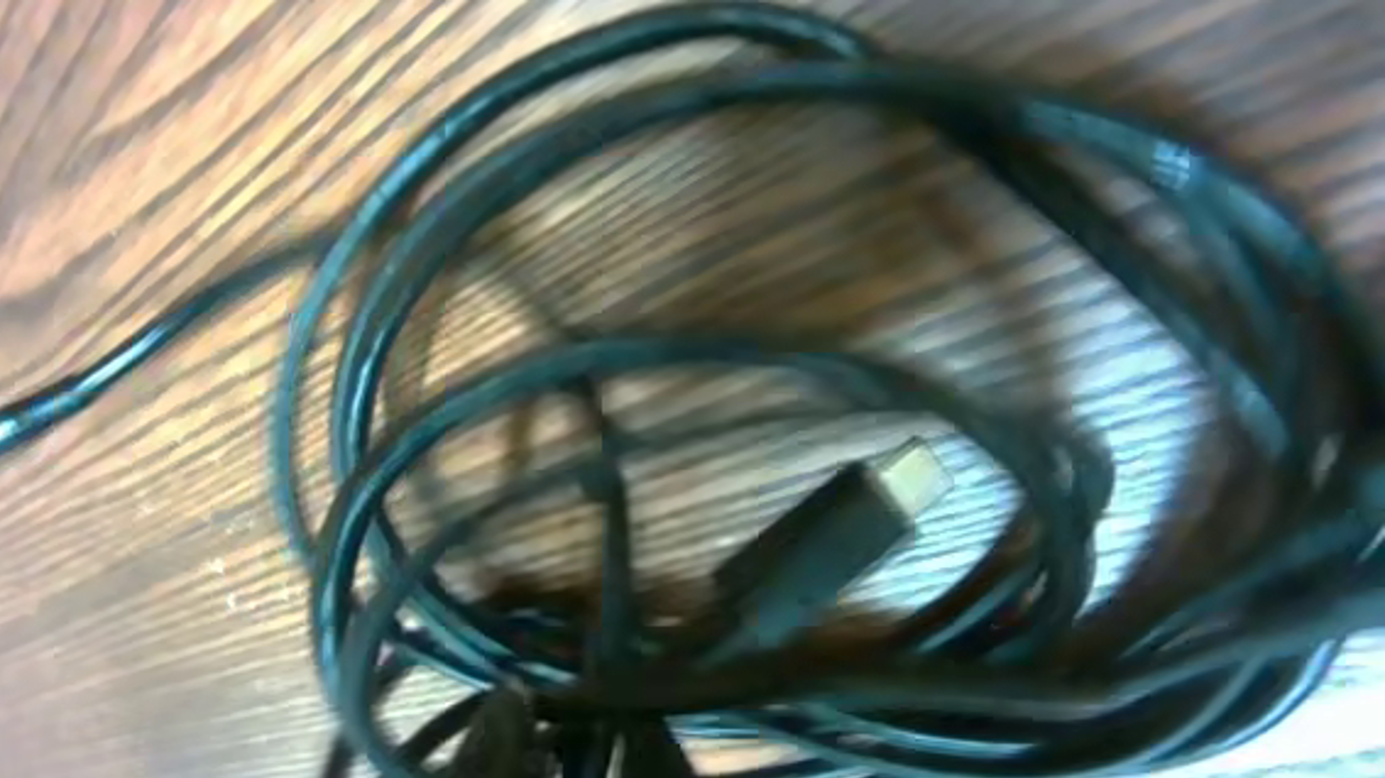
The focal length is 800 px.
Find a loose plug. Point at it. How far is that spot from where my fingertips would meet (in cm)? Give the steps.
Where the fingertips would meet: pixel (593, 727), depth ≈ 9.5 cm
Loose plug: pixel (874, 500), depth ≈ 11.9 cm
Ahead = object depth - fingertip depth = 11.9 - 9.5 = 2.4 cm
Right of the fingertips ≈ 4.2 cm
Down from the fingertips ≈ -2.5 cm
Straight-line distance = sqrt(ahead^2 + right^2 + down^2) = sqrt(2.4^2 + 4.2^2 + (-2.5)^2) = 5.4 cm
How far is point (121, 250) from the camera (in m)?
0.158
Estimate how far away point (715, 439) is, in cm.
12.8
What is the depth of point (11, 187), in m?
0.161
